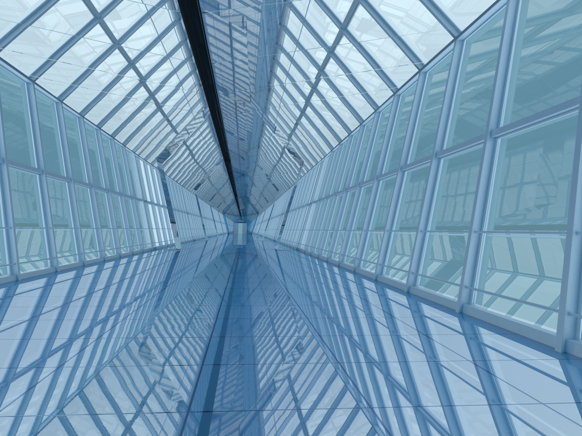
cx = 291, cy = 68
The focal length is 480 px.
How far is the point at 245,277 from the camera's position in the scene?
9837mm

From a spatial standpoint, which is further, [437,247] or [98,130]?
[437,247]

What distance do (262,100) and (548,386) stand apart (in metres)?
8.36

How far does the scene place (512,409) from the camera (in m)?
2.69

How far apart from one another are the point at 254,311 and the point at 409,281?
3153 mm

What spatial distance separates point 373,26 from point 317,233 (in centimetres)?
1370

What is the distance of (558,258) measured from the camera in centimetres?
3445

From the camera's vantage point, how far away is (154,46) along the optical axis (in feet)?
25.0

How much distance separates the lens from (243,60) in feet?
26.8

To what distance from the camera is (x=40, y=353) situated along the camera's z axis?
378 centimetres

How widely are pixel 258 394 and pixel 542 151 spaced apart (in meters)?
40.2

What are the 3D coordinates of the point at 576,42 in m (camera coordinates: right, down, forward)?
(26.26, -2.33, 44.24)

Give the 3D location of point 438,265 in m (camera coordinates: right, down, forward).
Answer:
(8.08, 10.81, 26.35)

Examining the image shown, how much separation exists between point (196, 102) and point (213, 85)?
1.20 metres

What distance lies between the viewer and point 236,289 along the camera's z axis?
7.89 meters

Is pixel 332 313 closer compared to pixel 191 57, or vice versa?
pixel 332 313

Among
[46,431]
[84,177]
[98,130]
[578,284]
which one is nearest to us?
[46,431]

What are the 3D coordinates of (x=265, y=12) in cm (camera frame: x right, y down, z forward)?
(-34, -75, 649)

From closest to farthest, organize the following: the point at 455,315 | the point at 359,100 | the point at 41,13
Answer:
the point at 455,315
the point at 41,13
the point at 359,100

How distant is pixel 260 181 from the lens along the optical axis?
3087 cm

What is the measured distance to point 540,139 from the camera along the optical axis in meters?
38.1

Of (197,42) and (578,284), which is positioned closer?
(578,284)

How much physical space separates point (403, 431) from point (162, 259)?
14.8m
